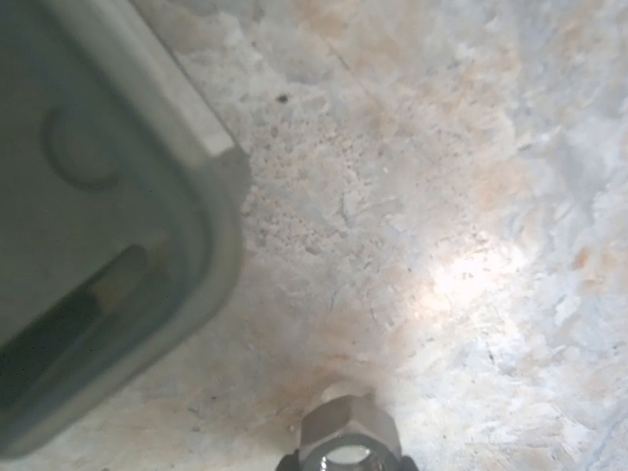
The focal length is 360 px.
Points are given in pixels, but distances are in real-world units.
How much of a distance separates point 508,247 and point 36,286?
10.4cm

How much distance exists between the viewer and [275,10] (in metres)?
0.069

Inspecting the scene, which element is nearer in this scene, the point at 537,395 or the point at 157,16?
the point at 157,16

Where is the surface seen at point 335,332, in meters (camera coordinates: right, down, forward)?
(0.005, 0.023, 0.088)

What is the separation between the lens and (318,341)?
8.8 cm

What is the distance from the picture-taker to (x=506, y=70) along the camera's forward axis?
0.239ft

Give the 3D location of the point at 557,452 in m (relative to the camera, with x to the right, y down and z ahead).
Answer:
(0.075, 0.062, 0.102)

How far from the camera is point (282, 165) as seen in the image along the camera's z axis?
77 millimetres

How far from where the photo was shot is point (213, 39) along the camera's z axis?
2.76 inches

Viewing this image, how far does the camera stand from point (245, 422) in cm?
9.4

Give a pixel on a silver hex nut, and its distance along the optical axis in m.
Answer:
(348, 425), 0.081 m

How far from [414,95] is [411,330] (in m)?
0.051

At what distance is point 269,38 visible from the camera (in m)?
0.070

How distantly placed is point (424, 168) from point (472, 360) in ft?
0.164

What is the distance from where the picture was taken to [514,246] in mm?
83

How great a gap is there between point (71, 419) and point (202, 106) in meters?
0.077
